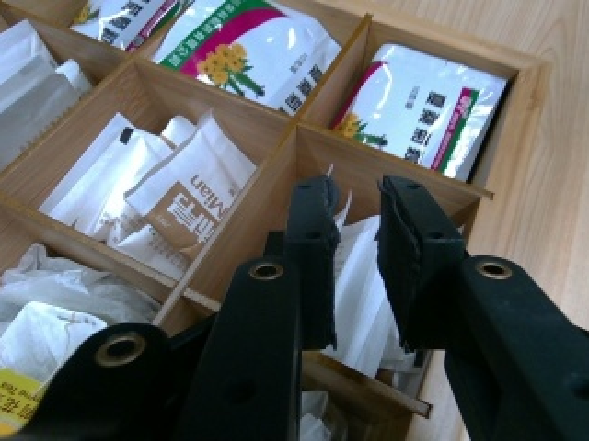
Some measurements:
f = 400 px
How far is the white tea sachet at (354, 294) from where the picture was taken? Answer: 12.1 cm
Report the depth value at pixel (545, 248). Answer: 19.7 cm
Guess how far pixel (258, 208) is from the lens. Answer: 13.8 cm
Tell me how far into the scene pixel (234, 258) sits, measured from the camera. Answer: 13.1 cm
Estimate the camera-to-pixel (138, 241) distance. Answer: 13.9 cm
